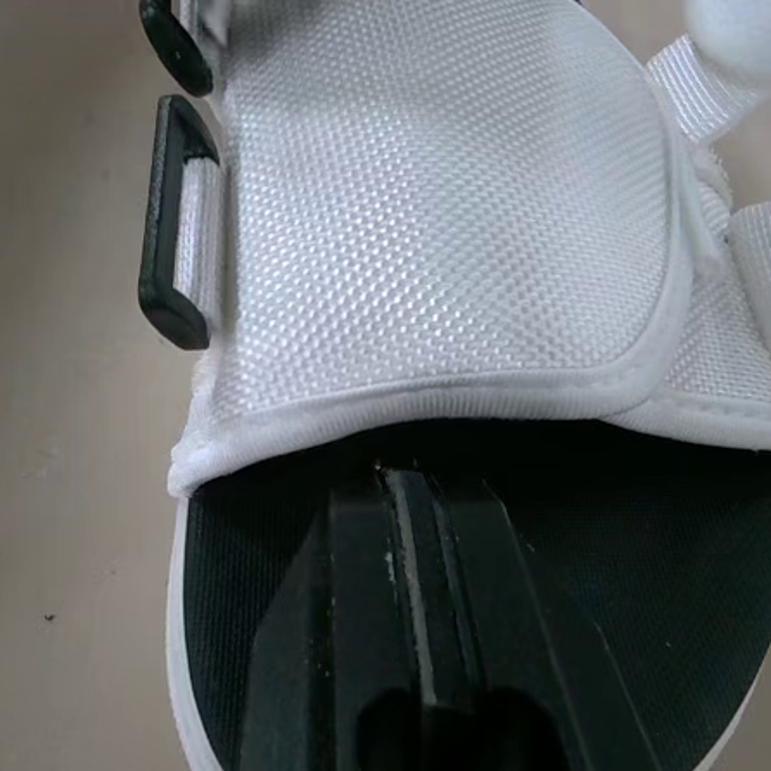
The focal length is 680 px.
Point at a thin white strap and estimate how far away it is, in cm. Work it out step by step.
Position in the image: (711, 99)
Edge pixels: (671, 45), (737, 122)
Apparent size = sqrt((737 - 671)^2 + (122 - 45)^2) = 101 px
Physical size: about 1.9 cm
Distance = focal length * physical size / apparent size = 680 * 1.9 / 101 = 12.8 cm
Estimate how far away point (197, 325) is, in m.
0.083
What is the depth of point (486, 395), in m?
0.080
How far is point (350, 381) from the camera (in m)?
0.080
